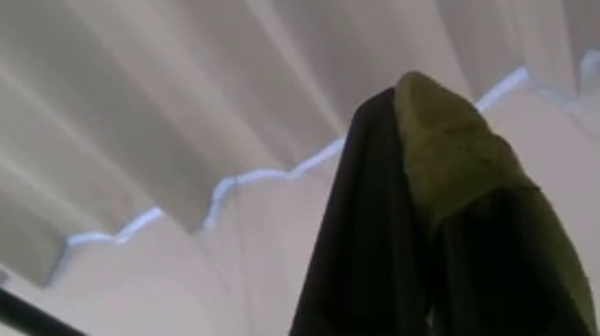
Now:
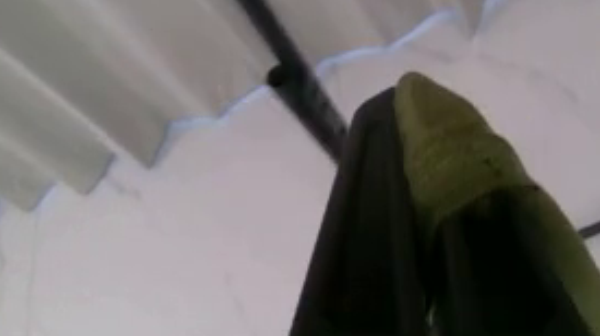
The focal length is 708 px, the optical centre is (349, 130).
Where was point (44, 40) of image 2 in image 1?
out of view
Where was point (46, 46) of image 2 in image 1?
out of view
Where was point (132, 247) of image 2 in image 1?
out of view
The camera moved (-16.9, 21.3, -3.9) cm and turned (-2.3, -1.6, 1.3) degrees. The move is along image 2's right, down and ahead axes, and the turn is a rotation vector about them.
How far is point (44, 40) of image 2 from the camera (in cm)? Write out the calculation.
Same point in image 1: out of view, so can't triangulate
Estimated depth ≈ 135.7 cm
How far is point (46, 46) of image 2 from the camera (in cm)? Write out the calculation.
Same point in image 1: out of view, so can't triangulate
Estimated depth ≈ 136.6 cm
